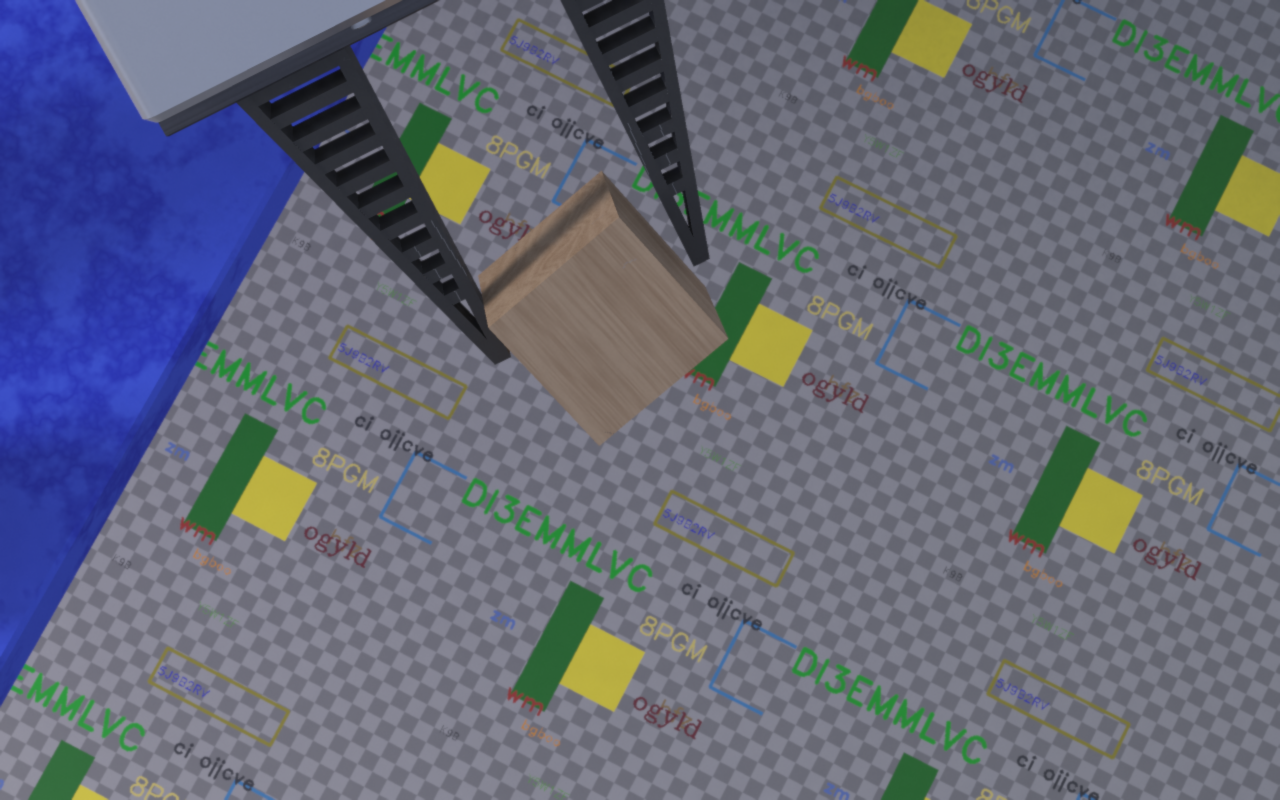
Is point [242, 106] less than 100 centimeters out from the lens? Format: JSON

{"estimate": true}

Is the block at [600, 309] less than 30 centimeters out from the lens? Format: JSON

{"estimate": false}

Is point [295, 58] less than 40 centimeters out from the lens? Format: JSON

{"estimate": false}

Is point [712, 346] less than 90 centimeters out from the lens? Format: JSON

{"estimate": true}

Is point [528, 359] less than 90 centimeters out from the lens? Format: JSON

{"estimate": true}

Is point [125, 383] less than 60 centimeters out from the lens? Format: JSON

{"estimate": false}

